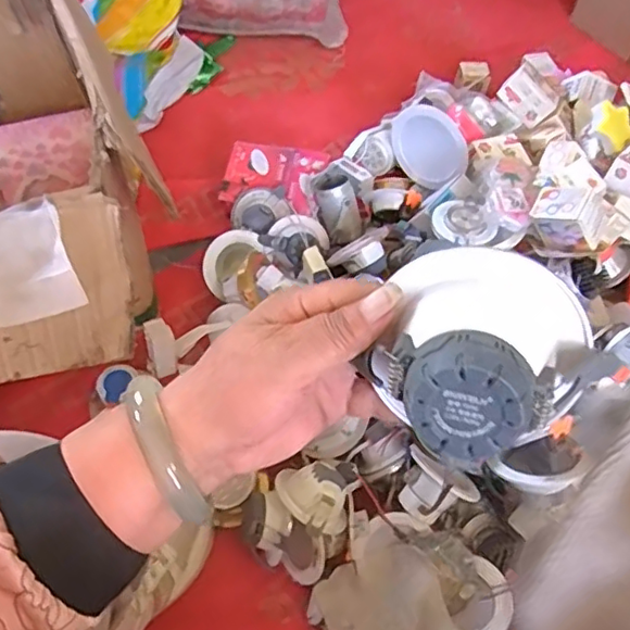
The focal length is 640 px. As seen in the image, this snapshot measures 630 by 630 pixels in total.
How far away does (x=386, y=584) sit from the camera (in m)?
0.722

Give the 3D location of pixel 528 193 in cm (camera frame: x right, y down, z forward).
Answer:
(29.0, -16.5, 86.7)

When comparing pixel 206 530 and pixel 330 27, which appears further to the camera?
pixel 330 27

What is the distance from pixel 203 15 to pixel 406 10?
449 millimetres

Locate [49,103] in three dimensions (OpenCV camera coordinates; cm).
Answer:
(-39.8, -31.7, 95.5)

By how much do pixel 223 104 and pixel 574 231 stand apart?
708mm

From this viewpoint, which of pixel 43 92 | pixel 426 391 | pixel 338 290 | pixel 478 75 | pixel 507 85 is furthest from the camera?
pixel 478 75

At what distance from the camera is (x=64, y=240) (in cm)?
59.6

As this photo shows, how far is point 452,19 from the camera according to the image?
139.0 cm

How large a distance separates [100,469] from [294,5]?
1.122 metres

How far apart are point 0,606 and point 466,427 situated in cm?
20.0

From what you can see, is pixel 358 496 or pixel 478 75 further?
pixel 478 75

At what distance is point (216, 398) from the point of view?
272 mm

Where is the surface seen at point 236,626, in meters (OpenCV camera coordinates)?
(-0.091, 0.361, 0.740)

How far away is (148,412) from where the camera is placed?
0.294m

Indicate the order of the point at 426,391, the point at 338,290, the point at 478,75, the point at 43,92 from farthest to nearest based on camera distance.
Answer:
the point at 478,75
the point at 43,92
the point at 338,290
the point at 426,391

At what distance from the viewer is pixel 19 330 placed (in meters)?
0.580

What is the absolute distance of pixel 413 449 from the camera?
74.1 centimetres

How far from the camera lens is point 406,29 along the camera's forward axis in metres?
1.335

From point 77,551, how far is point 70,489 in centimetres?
2.6

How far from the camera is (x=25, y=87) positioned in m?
0.925

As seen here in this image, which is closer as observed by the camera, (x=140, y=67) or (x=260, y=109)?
(x=140, y=67)
